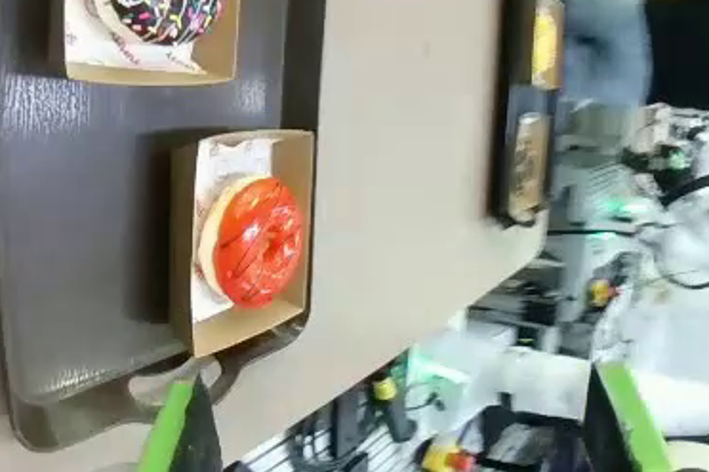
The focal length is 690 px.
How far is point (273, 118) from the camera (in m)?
0.526
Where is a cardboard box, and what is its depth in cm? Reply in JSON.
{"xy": [235, 326], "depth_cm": 46.1}
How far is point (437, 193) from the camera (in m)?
0.829
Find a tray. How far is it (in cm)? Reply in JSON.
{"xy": [79, 179], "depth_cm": 37.2}
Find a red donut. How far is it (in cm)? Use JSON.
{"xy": [252, 240], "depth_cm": 46.4}
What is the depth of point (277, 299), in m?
0.518
